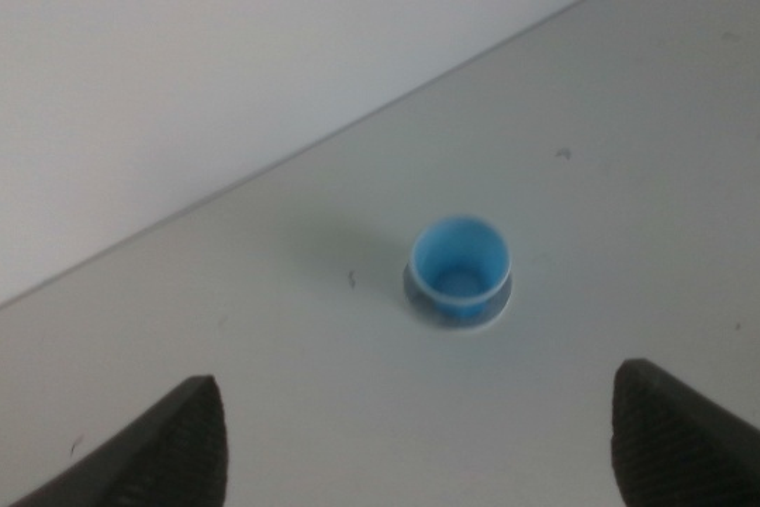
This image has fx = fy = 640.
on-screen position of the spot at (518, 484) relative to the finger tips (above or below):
below
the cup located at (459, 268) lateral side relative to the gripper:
right
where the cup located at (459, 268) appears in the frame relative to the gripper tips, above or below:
above
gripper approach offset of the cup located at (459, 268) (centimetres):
39.3
